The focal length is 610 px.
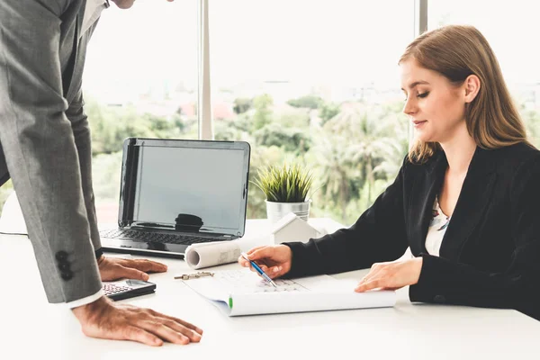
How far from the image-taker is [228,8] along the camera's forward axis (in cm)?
295

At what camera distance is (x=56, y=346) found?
0.93 meters

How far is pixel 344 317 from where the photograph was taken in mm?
1059

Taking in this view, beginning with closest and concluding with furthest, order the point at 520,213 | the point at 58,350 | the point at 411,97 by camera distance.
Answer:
1. the point at 58,350
2. the point at 520,213
3. the point at 411,97

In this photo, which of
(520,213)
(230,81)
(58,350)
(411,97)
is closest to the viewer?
(58,350)

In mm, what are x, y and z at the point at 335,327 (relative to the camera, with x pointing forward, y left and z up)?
(1006, -107, -242)

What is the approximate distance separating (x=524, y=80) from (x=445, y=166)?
2.07 m

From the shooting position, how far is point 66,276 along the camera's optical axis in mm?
968

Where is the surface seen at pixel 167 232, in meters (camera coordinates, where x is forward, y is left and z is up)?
(1.76, 0.29, -0.15)

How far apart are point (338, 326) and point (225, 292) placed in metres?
0.26

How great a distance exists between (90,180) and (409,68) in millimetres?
829

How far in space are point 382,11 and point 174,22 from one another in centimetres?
112

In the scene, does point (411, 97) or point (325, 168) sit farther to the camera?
point (325, 168)

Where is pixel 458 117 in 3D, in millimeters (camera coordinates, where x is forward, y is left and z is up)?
(1513, -465, 154)

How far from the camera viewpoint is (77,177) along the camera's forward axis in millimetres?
1011

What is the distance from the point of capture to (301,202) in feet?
6.38

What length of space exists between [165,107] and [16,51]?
2042 millimetres

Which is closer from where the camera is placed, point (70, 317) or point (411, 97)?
point (70, 317)

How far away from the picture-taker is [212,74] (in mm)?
2902

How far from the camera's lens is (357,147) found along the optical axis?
349cm

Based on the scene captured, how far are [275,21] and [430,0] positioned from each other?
2.73ft

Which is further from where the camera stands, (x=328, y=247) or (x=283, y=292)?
(x=328, y=247)

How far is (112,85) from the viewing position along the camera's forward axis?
291 cm
